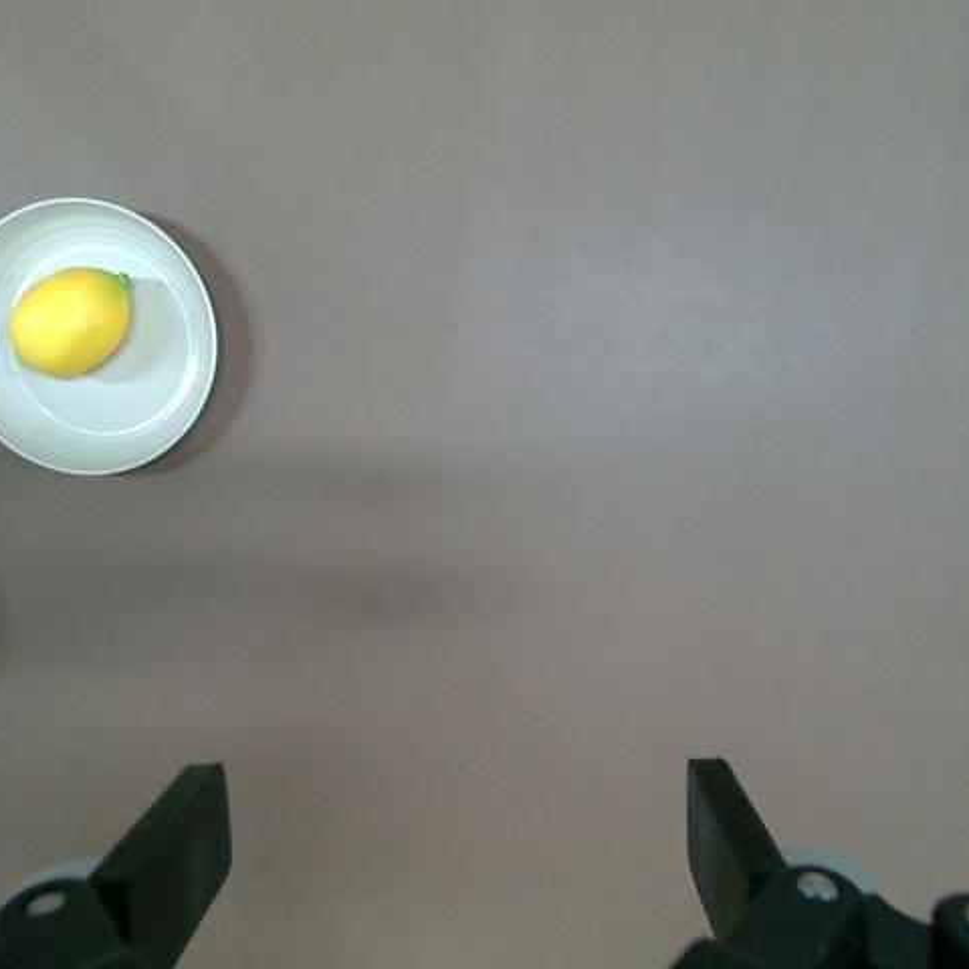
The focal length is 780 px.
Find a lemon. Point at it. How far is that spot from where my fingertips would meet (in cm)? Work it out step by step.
Where the fingertips would meet: at (460, 772), depth ≈ 16.4 cm
Lemon: at (69, 321), depth ≈ 53.6 cm
Ahead = object depth - fingertip depth = 53.6 - 16.4 = 37.2 cm
Right of the fingertips ≈ -29.5 cm
Down from the fingertips ≈ -17.4 cm
Straight-line distance = √(ahead² + right² + down²) = √(37.2² + (-29.5)² + (-17.4)²) = 50.6 cm
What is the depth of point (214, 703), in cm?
62.0
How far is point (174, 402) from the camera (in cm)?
57.7
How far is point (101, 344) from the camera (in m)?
0.555
